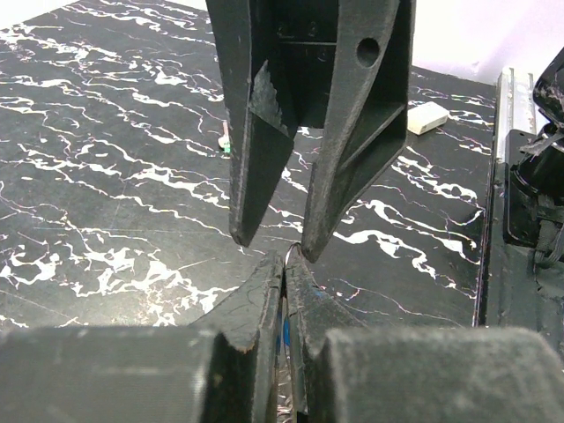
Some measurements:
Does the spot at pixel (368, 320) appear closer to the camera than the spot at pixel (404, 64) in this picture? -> no
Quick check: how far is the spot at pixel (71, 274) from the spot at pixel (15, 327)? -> ~50 millimetres
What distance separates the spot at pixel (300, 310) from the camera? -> ~87 millimetres
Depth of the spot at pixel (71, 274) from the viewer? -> ~293 millimetres
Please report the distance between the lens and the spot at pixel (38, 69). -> ~500 millimetres
